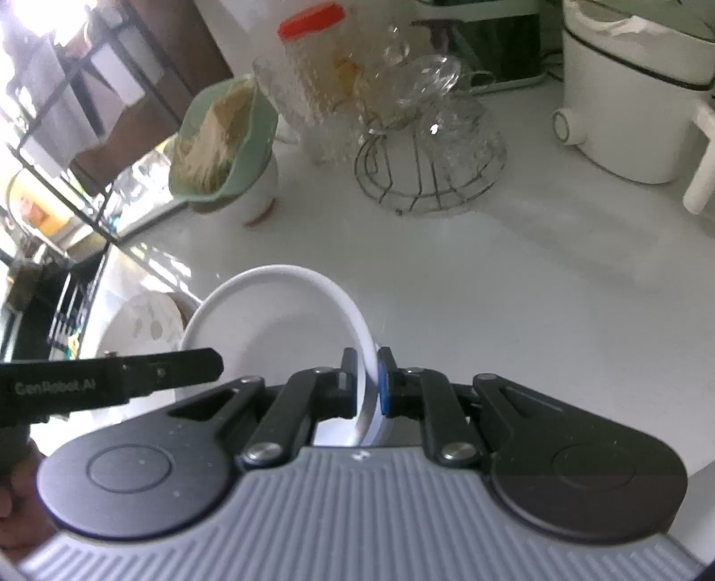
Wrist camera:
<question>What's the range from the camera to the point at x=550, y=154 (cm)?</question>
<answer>29.4</answer>
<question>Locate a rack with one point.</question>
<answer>x=429, y=179</answer>
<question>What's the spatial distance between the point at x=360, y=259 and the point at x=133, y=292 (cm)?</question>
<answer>35.8</answer>
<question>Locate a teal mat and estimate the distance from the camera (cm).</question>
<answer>Teal mat not visible.</answer>
